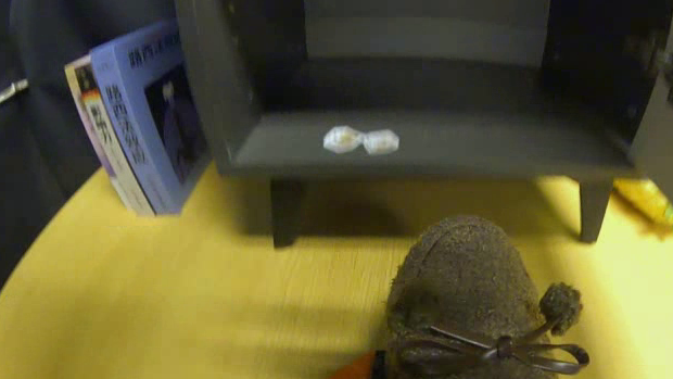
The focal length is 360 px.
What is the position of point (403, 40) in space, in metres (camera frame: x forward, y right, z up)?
(0.472, 0.088, 0.251)

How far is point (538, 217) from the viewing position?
0.332 metres

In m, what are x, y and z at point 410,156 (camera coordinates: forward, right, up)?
(0.241, 0.051, 0.026)

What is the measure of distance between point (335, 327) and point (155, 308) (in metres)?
0.171

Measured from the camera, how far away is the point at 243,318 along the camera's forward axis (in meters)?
0.271

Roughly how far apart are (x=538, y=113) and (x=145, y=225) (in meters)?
0.452

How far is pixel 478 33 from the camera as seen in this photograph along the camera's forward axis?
1.449 feet

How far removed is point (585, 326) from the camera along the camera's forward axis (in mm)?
223

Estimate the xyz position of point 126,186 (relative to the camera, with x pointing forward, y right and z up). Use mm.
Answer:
(385, -261, 10)

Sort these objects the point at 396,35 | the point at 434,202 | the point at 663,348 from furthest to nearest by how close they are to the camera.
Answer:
1. the point at 396,35
2. the point at 434,202
3. the point at 663,348

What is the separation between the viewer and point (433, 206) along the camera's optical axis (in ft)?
1.178

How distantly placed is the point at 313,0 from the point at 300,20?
4.7cm

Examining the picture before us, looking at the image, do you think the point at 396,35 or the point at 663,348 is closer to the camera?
the point at 663,348

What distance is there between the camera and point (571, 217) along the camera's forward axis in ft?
1.069

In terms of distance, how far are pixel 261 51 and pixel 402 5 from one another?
0.254m

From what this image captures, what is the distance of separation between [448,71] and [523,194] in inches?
7.84

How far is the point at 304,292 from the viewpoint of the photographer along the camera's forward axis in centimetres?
28.8

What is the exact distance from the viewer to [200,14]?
7.57 inches

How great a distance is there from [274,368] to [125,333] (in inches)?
6.04

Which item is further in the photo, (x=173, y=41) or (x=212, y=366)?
(x=173, y=41)

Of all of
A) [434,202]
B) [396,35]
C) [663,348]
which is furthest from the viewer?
[396,35]

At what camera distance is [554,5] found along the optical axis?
0.369m
